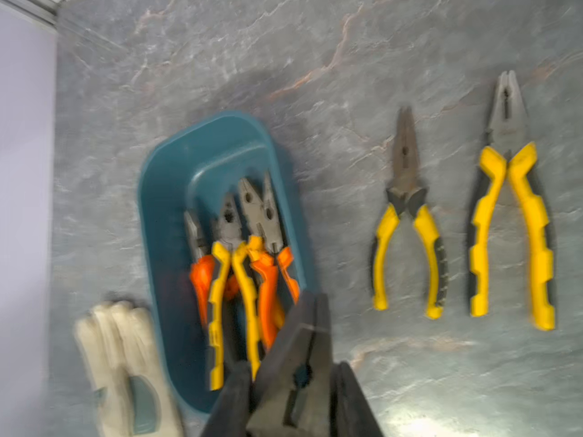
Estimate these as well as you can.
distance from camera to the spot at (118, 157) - 425 millimeters
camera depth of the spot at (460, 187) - 251 millimeters
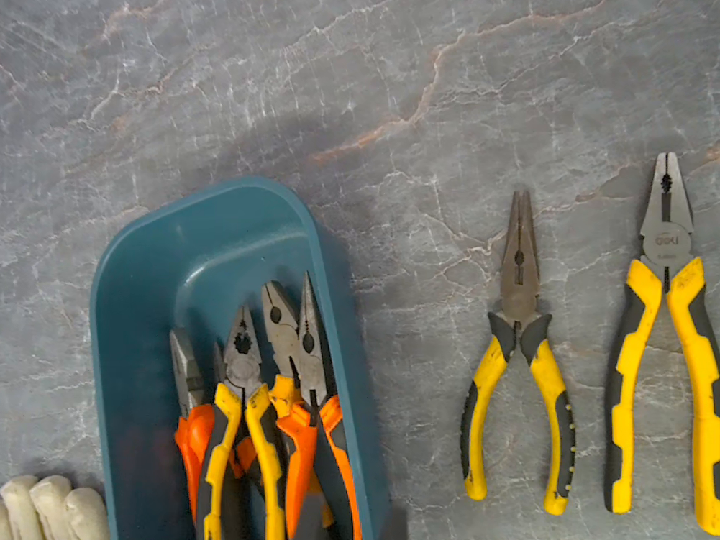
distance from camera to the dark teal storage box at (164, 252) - 330 millimeters
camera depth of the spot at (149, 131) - 406 millimeters
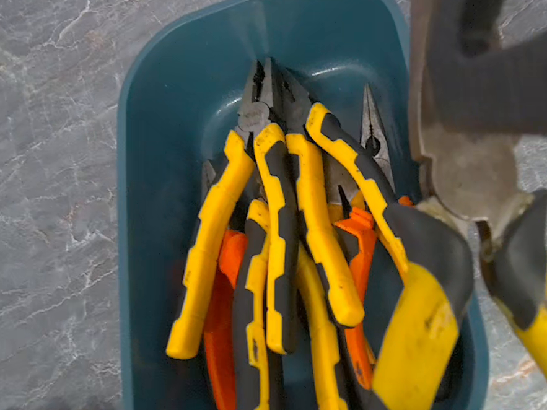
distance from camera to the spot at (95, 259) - 325 millimeters
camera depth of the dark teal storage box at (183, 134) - 298 millimeters
